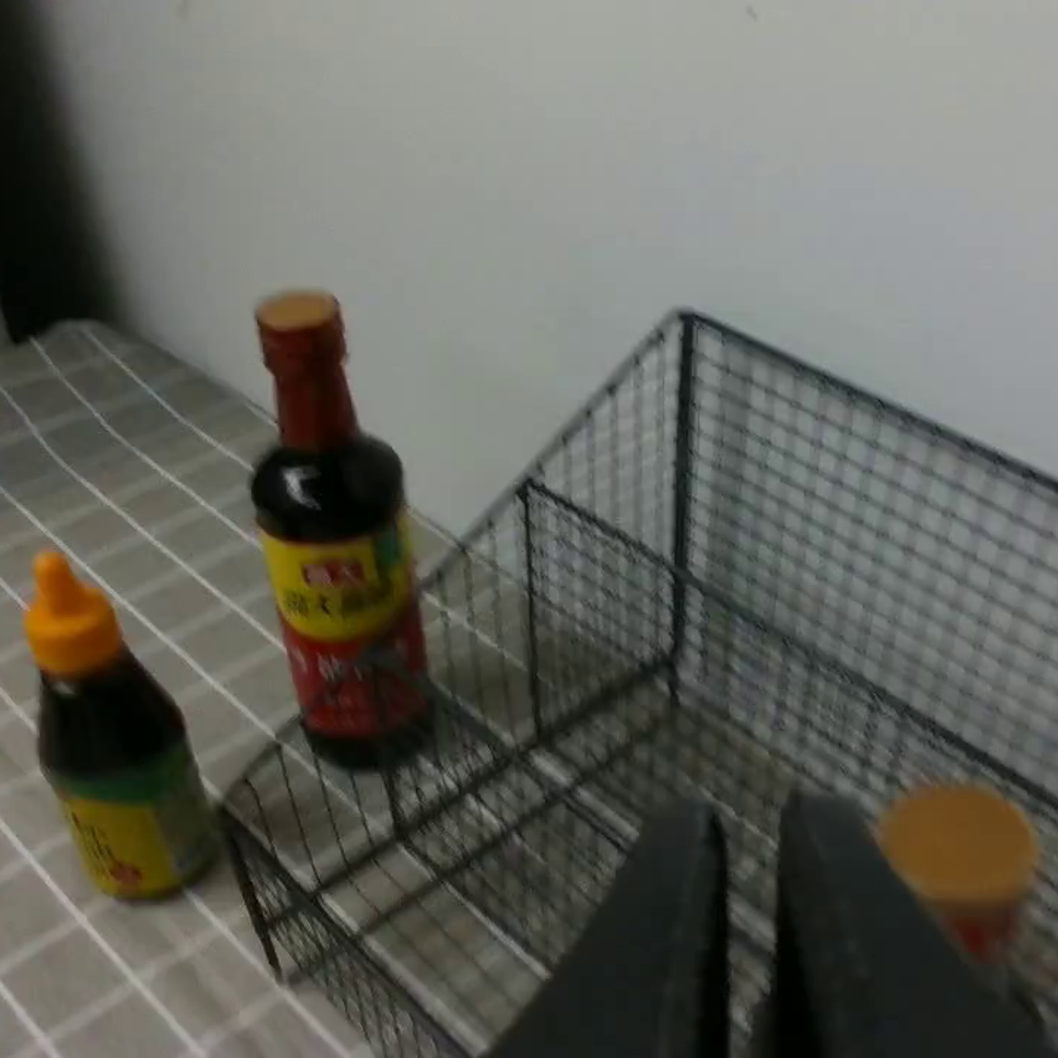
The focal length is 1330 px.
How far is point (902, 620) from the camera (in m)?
0.56
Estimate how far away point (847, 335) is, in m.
0.50
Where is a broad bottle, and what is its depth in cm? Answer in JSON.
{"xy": [329, 475], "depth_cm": 51.9}
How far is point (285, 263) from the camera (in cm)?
76.1
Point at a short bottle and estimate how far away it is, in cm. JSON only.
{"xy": [115, 739], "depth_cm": 49.6}
